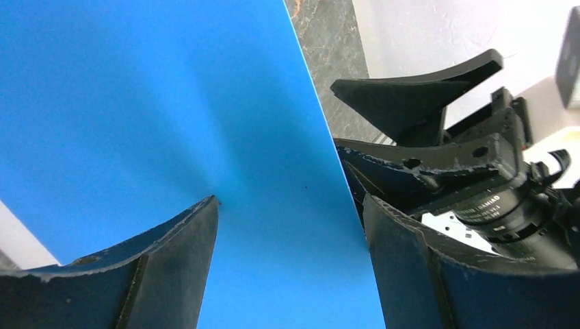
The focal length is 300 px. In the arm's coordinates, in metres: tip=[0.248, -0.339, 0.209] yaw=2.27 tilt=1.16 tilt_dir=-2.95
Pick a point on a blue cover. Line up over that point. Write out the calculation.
Blue cover: pixel (162, 113)
Where the gripper would land: (290, 202)
Gap right in the image ≈ -0.050 m
Gap up in the image ≈ 0.042 m
Image right, in the arm's axes = (cos(yaw), sin(yaw)) = (cos(2.27), sin(2.27)) = (-0.644, 0.765)
Image up, in the arm's axes = (-sin(yaw), cos(yaw)) = (-0.765, -0.644)
Move = gap right × image right + gap up × image up = -0.050 × (-0.644, 0.765) + 0.042 × (-0.765, -0.644) = (0.000, -0.065) m
Goal = tip + move = (0.248, -0.339) + (0.000, -0.065) = (0.248, -0.404) m
Length of the move = √(0.000² + (-0.065)²) = 0.065 m
Lined up before the move (within 0.02 m)? 0.065 ≥ 0.02, so no
